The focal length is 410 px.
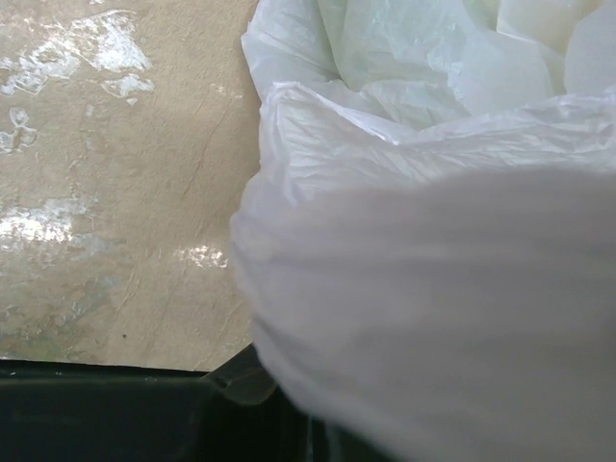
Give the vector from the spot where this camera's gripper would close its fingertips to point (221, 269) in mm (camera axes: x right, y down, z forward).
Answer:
(-48, -5, 75)

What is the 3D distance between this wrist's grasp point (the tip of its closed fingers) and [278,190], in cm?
7.0

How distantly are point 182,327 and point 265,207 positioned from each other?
82mm

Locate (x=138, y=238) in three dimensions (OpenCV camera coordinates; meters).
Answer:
(-0.082, 0.004, 0.207)

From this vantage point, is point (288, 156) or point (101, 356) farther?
point (101, 356)

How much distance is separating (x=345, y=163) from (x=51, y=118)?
0.420ft

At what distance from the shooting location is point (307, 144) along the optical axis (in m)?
0.197

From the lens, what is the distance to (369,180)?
0.648ft

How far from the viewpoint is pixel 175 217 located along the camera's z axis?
0.209m

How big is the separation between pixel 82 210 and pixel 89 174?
0.67 inches

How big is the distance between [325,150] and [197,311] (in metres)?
0.110

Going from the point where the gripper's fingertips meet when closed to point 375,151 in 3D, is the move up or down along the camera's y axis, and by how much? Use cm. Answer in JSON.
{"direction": "up", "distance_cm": 6.4}

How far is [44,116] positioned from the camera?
0.595 ft

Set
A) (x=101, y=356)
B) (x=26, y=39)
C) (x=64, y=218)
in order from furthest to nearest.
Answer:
(x=101, y=356) → (x=64, y=218) → (x=26, y=39)

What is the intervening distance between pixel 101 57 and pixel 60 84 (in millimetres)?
20

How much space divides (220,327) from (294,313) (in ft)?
0.400

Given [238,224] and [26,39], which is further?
[238,224]

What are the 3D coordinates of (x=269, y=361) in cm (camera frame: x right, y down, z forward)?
(-0.8, 2.7, 8.7)

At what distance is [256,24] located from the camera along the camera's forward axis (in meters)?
0.193

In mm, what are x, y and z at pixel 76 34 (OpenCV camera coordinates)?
(-95, -81, 177)

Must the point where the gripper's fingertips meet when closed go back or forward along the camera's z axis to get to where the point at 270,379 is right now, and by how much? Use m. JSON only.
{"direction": "back", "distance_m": 0.073}

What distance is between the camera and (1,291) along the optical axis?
7.70 inches

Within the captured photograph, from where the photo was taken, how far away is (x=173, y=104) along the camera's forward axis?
19.4 cm

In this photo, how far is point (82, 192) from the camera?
7.63 inches

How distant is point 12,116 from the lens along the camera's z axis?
178mm

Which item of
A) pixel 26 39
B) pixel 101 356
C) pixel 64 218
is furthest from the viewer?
pixel 101 356
